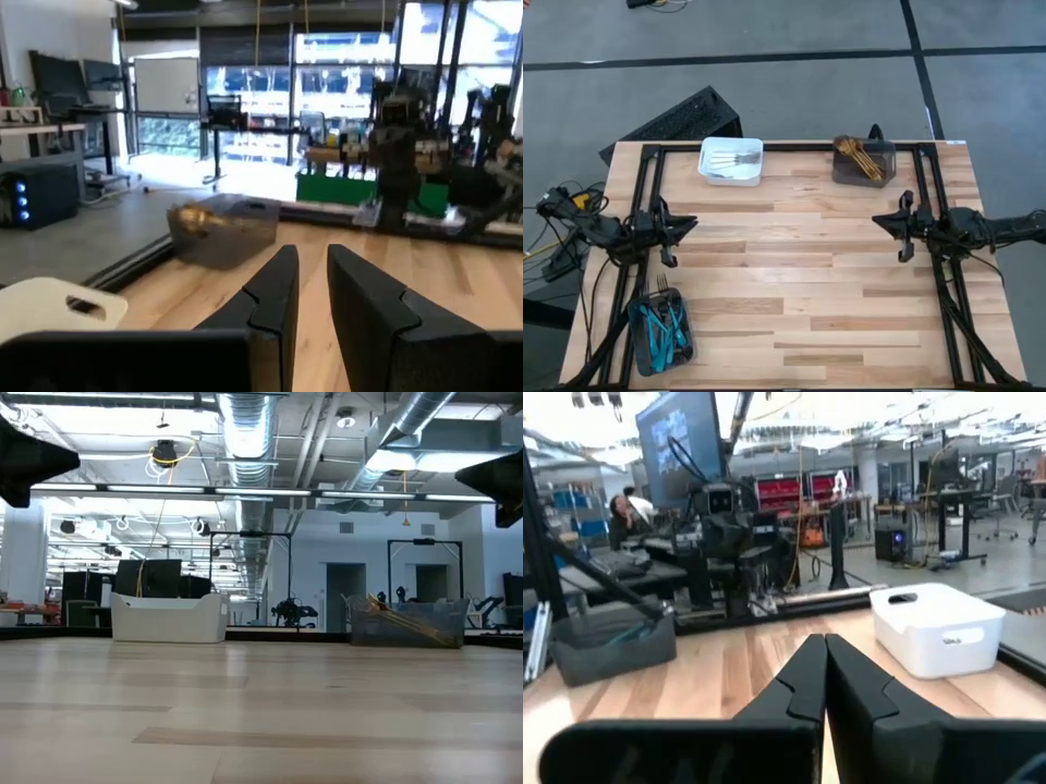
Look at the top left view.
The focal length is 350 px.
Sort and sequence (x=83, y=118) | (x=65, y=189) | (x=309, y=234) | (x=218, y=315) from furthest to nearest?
(x=83, y=118)
(x=65, y=189)
(x=309, y=234)
(x=218, y=315)

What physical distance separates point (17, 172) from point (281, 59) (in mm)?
2942

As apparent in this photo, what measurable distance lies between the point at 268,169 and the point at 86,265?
8.193ft

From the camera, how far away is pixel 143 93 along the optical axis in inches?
188.82

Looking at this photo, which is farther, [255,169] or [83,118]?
[255,169]

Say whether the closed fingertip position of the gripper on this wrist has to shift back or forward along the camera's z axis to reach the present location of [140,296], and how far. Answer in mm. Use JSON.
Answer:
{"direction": "forward", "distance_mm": 395}

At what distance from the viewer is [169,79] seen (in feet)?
15.285

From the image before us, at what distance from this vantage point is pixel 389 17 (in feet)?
12.163

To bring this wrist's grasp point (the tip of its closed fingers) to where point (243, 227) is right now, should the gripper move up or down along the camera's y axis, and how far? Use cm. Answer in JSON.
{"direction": "down", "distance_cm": 3.2}

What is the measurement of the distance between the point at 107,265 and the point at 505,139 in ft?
8.629

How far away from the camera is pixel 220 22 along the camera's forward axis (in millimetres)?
4398

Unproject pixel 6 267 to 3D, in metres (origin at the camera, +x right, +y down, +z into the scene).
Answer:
(-1.671, 0.468, 2.376)

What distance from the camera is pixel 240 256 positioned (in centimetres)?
59.4

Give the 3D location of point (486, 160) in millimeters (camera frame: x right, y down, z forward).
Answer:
(1367, -215, 2063)

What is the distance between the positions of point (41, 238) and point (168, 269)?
108.95 inches

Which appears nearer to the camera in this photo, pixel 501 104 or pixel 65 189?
pixel 501 104

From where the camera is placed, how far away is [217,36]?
444.6cm

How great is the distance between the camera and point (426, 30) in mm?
3471

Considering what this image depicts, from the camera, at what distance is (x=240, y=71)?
4412 millimetres

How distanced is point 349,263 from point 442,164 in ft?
1.789

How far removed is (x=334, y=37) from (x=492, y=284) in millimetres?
3961

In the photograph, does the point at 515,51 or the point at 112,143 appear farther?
the point at 112,143

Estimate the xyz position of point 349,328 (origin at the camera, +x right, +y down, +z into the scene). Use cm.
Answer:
(2.1, 3.1, 8.2)

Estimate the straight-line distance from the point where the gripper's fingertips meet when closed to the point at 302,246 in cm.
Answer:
58.1

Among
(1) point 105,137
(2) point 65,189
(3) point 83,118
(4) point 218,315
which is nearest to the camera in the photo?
(4) point 218,315

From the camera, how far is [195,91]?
15.022 ft

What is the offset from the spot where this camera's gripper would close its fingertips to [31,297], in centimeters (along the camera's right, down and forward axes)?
(-25.5, 8.6, 26.9)
